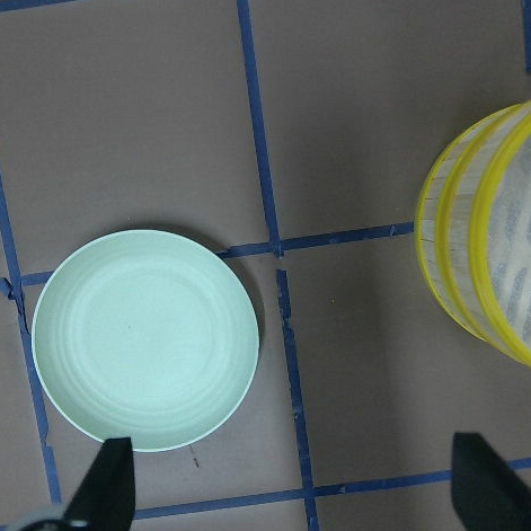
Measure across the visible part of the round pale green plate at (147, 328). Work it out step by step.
Real size ≈ 19.8 cm
Edge pixels: (35, 312), (254, 367)
Apparent size = √((254 - 35)² + (367 - 312)²) = 226 px
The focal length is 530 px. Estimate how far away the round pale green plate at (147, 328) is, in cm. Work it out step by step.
Distance = focal length · real size / apparent size = 530 · 19.8 / 226 = 46.4 cm
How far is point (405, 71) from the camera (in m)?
0.459
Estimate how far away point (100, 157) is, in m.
0.469
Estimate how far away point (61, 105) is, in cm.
46.3
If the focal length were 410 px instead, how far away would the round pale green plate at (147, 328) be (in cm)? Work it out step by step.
Distance = focal length · real size / apparent size = 410 · 19.8 / 226 = 35.9 cm
